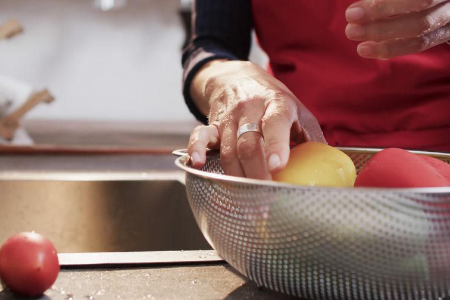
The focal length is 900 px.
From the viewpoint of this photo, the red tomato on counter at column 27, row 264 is 826mm away.
